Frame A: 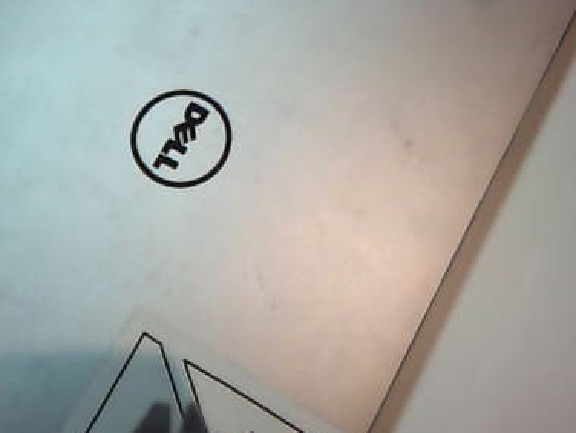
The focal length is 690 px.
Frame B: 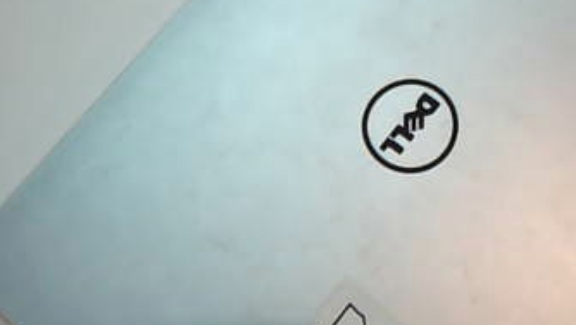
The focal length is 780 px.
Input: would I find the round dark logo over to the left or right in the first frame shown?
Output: left
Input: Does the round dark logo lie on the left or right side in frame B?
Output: right
